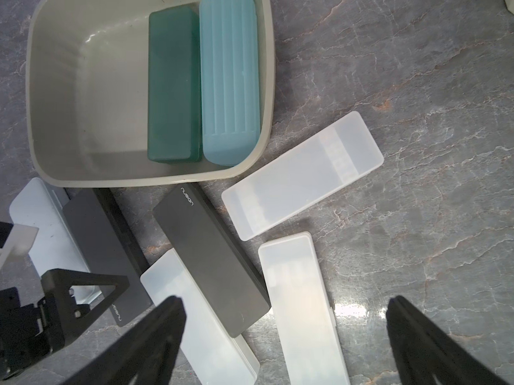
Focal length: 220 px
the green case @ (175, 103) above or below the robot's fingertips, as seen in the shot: above
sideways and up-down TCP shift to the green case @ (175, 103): 143 mm to the left, then 54 mm up
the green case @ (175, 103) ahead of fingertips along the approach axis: 239 mm
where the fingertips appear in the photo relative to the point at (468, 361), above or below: above
